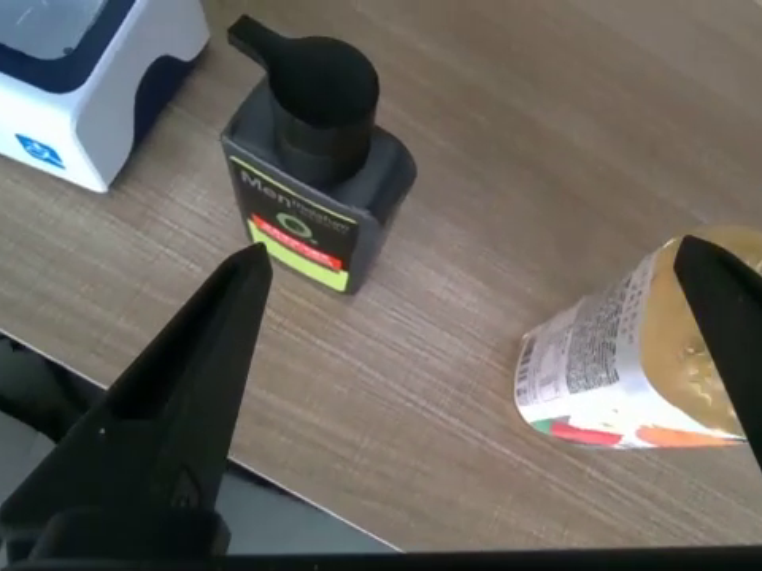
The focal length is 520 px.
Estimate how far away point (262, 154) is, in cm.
16.7
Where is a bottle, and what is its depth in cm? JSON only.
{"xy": [324, 172], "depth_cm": 16.3}
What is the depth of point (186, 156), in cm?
26.6
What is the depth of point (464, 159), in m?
0.306
